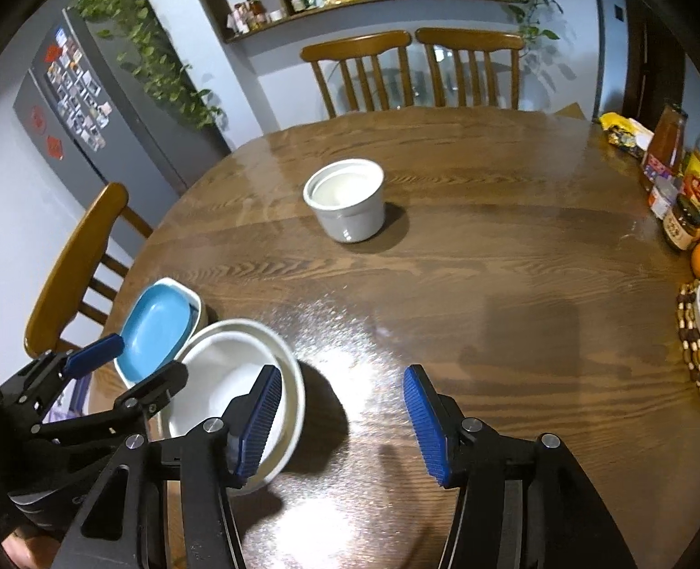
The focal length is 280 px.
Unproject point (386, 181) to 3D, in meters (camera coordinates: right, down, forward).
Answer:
(0.050, -0.141, 0.363)

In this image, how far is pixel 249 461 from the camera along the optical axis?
69mm

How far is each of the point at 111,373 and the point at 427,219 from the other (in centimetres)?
49.1

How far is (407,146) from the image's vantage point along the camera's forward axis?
40.6cm

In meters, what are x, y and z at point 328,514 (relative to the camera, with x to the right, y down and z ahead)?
(-0.016, 0.176, 0.163)

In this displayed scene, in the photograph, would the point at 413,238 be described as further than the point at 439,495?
Yes

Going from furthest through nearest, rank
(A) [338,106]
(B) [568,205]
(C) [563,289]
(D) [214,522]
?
1. (A) [338,106]
2. (B) [568,205]
3. (C) [563,289]
4. (D) [214,522]

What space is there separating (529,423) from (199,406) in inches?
10.99

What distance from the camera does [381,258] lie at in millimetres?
290

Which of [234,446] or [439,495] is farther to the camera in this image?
[439,495]

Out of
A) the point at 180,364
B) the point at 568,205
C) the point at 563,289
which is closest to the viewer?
the point at 180,364

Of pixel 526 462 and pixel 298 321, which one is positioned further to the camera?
pixel 298 321

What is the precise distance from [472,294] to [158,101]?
1355 millimetres

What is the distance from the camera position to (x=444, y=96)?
0.92m

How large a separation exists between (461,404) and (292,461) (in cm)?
14.4

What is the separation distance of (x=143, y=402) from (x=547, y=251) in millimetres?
357

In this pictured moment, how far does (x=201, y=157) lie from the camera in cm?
115.7

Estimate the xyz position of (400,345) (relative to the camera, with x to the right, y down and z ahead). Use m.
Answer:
(0.043, 0.051, 0.233)

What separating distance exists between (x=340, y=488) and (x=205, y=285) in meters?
0.29

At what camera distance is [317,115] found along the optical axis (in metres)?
1.28

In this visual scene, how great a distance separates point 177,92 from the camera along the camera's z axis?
2.817 ft

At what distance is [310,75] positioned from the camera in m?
1.08

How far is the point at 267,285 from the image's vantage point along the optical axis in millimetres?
306
